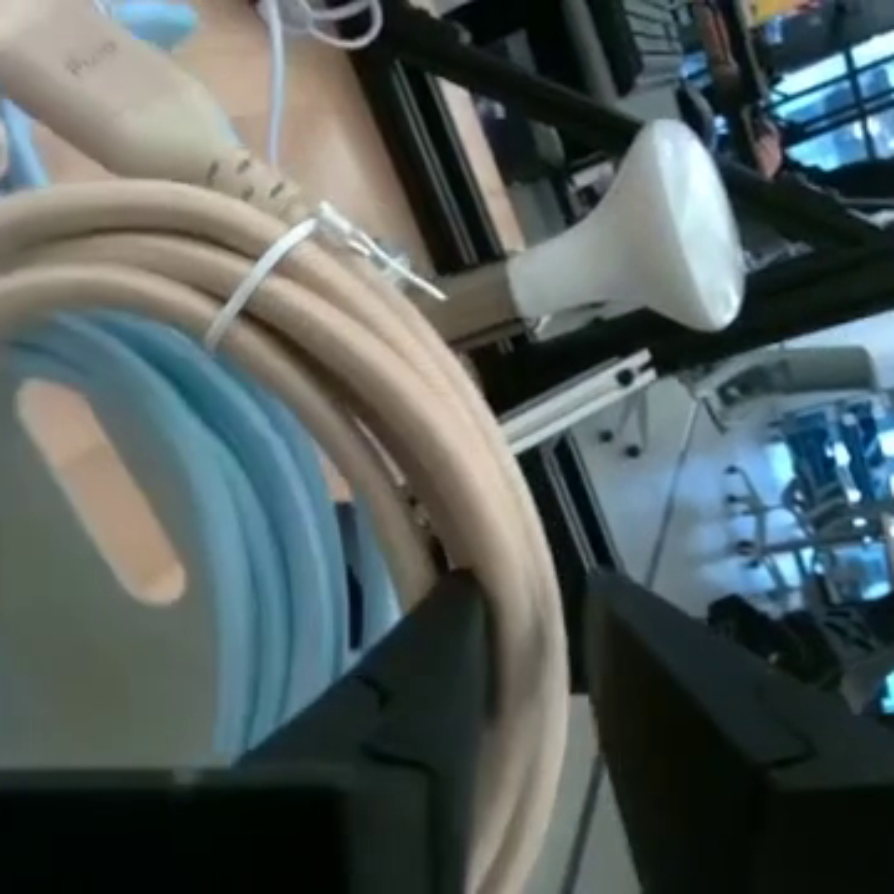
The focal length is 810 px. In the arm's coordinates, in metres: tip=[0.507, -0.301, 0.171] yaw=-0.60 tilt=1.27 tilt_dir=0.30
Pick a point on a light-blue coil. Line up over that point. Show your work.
Light-blue coil: at (237, 522)
Going straight down, the gripper lands at: (267, 637)
Gap right in the picture ≈ -0.007 m
Gap up in the picture ≈ 0.018 m
Picture right, in the arm's axes = (cos(yaw), sin(yaw)) = (cos(-0.60), sin(-0.60)) = (0.825, -0.565)
Picture up, in the arm's axes = (-sin(yaw), cos(yaw)) = (0.565, 0.825)
Move = gap right * picture right + gap up * picture up = -0.007 * (0.825, -0.565) + 0.018 * (0.565, 0.825) = (0.004, 0.019) m
Goal = tip + move = (0.507, -0.301) + (0.004, 0.019) = (0.511, -0.282) m
Length of the move = sqrt(0.004^2 + 0.019^2) = 0.019 m
Lined up before moving (within 0.02 m)? 0.019 < 0.02, so yes
